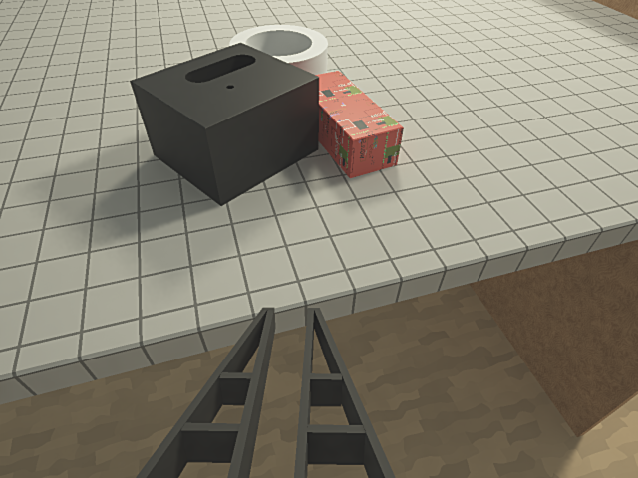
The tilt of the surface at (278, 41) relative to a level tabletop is 90°.
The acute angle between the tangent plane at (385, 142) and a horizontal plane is 90°.
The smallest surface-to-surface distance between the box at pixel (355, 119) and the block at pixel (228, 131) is 6 mm.
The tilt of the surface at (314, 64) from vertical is 0°.
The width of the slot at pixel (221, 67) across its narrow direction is 26 mm.
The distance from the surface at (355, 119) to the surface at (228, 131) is 118 mm.
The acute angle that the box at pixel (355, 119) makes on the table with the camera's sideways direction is 65°.
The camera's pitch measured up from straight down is 44°.
